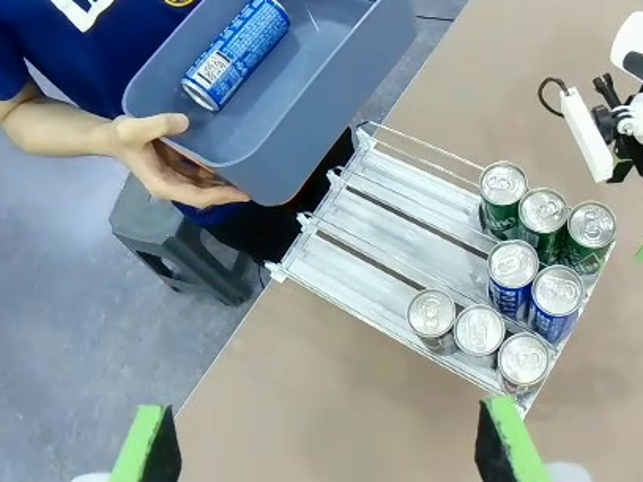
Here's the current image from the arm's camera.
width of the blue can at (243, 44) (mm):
50
